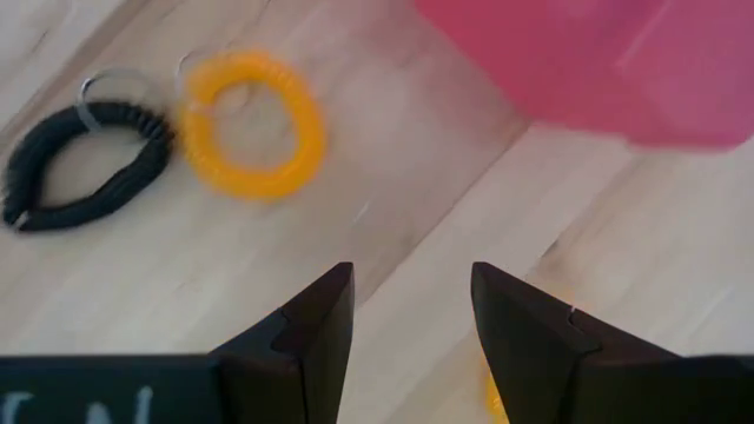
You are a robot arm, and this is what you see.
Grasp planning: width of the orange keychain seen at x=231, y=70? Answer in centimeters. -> 5.2 cm.
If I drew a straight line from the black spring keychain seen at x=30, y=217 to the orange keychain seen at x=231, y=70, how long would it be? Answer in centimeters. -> 8.6 cm.
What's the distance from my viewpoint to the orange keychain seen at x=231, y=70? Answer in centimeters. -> 13.6 cm.
